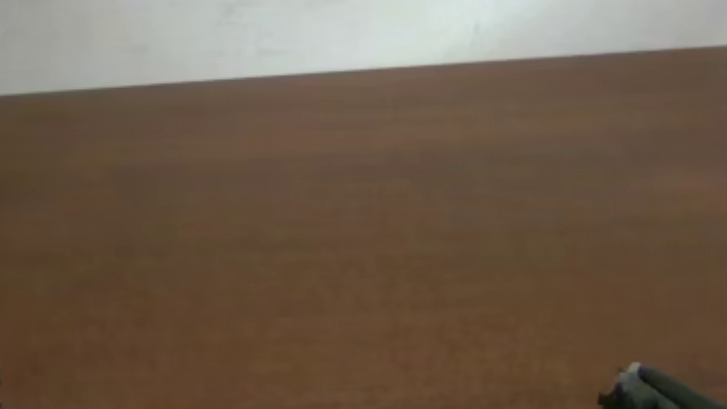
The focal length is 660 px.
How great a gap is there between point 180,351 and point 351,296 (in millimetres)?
94

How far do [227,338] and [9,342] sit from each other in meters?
0.12

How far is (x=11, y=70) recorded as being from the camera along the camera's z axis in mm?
595

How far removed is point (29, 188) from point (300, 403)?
288mm

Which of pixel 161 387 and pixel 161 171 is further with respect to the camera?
pixel 161 171

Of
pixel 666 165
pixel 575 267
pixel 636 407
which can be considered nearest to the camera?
pixel 636 407

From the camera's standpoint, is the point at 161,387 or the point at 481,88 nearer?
the point at 161,387

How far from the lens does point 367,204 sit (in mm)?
434

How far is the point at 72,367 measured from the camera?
325 mm

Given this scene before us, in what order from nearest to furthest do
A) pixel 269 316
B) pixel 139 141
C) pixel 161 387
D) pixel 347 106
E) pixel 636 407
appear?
pixel 636 407
pixel 161 387
pixel 269 316
pixel 139 141
pixel 347 106

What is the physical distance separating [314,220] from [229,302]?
8.6cm

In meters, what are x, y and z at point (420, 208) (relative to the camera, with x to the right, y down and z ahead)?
(0.035, 0.002, 0.429)

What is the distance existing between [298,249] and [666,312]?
0.654 ft

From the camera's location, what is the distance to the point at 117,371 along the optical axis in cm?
32.2

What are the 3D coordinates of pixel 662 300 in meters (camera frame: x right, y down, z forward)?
(0.152, 0.048, 0.352)

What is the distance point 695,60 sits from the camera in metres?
0.60

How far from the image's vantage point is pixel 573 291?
0.36 m

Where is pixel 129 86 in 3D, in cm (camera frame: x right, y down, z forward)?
(-22.4, -11.2, 60.9)

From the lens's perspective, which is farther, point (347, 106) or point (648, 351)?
point (347, 106)

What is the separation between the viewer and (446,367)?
0.32 metres

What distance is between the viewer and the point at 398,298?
0.36 m

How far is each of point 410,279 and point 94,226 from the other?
0.21 metres

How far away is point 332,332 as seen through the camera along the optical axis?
340mm
